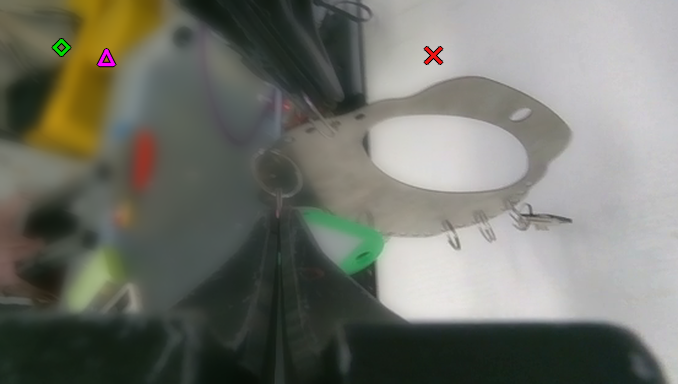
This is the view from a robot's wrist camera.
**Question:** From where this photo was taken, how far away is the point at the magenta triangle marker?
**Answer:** 225.0 cm

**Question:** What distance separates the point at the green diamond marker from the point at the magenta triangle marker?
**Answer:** 36.4 cm

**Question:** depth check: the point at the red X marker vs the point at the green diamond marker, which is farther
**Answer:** the point at the green diamond marker

